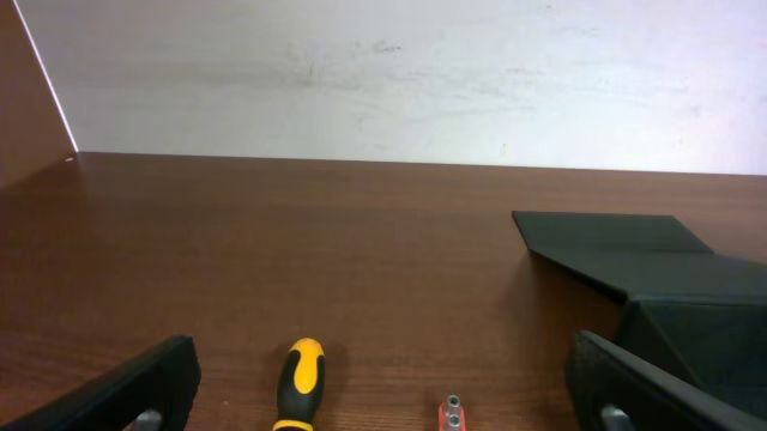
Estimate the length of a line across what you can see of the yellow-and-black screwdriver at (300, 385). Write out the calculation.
Real size ≈ 2.7 cm
Edge pixels: (279, 383), (322, 387)
Apparent size = √((322 − 279)² + (387 − 383)²) = 43 px
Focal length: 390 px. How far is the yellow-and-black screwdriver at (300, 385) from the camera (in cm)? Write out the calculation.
Depth = focal length × real size ÷ apparent size = 390 × 2.7 ÷ 43 = 24.5 cm
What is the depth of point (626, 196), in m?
0.54
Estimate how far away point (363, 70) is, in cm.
56.0
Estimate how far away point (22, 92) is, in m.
0.56
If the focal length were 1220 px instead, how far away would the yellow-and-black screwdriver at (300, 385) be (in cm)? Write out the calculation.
Depth = focal length × real size ÷ apparent size = 1220 × 2.7 ÷ 43 = 76.6 cm
